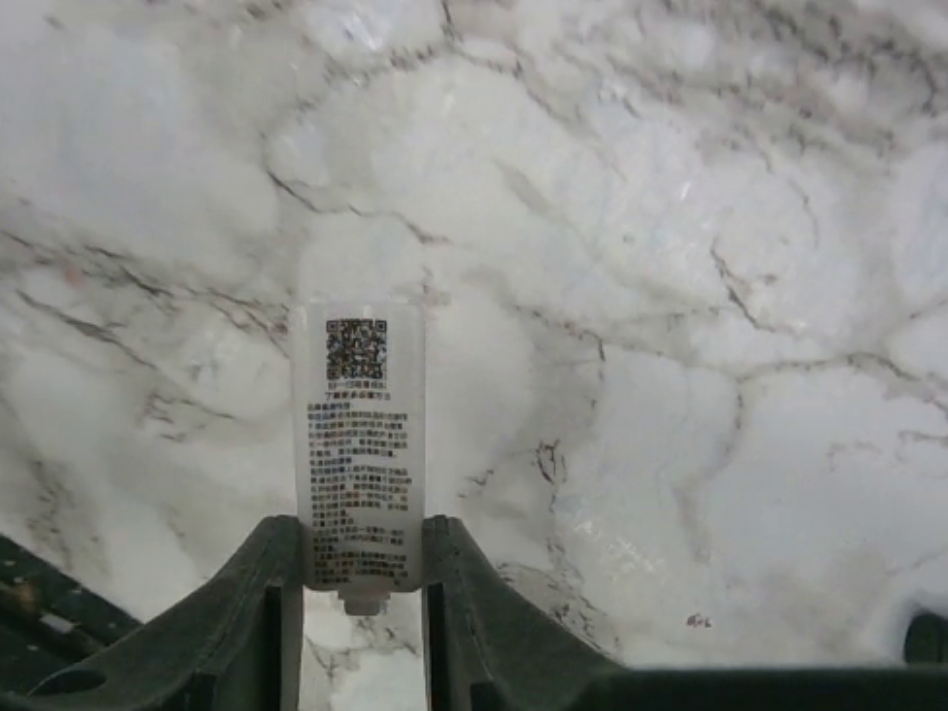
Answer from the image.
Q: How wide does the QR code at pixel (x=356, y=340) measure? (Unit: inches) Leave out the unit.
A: 0.4
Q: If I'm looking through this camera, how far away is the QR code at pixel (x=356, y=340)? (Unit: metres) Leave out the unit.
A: 0.132
